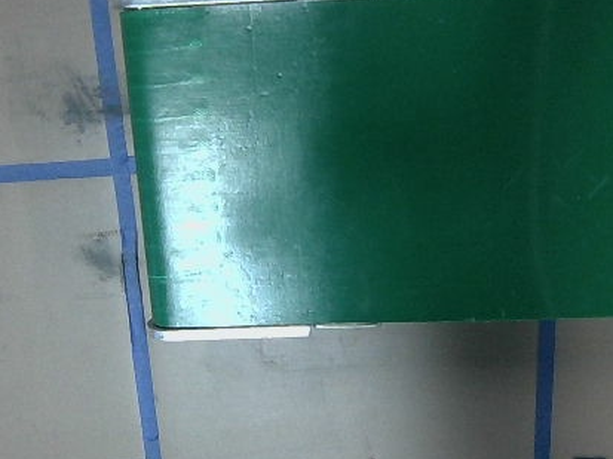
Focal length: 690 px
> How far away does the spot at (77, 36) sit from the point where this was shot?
That's 37.4 cm.
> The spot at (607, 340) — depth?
40.3 cm or so.
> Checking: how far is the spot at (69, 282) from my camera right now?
41.0 cm or so.
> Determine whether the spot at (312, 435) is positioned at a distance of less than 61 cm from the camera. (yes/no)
Yes
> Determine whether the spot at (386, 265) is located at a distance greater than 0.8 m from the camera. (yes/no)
No
